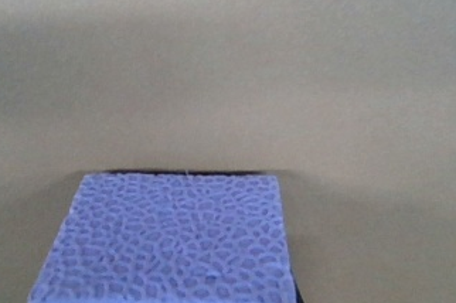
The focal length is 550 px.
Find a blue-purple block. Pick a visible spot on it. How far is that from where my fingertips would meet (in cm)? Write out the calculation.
Where the fingertips would meet: at (175, 286), depth ~ 16.4 cm
Blue-purple block: at (162, 298), depth ~ 11.9 cm
Ahead = object depth - fingertip depth = 11.9 - 16.4 = -4.5 cm
Right of the fingertips ~ 0.0 cm
Down from the fingertips ~ -1.4 cm
Distance = sqrt(ahead**2 + right**2 + down**2) = sqrt((-4.5)**2 + 0.0**2 + (-1.4)**2) = 4.7 cm
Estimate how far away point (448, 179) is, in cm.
17.6
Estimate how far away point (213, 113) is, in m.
0.171
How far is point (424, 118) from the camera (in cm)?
17.2
